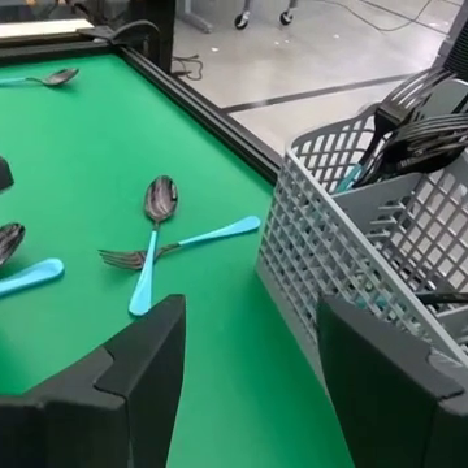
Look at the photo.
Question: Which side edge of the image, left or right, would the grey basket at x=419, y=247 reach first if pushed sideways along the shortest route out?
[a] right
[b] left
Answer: a

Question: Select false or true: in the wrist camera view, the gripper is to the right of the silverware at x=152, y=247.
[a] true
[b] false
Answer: a

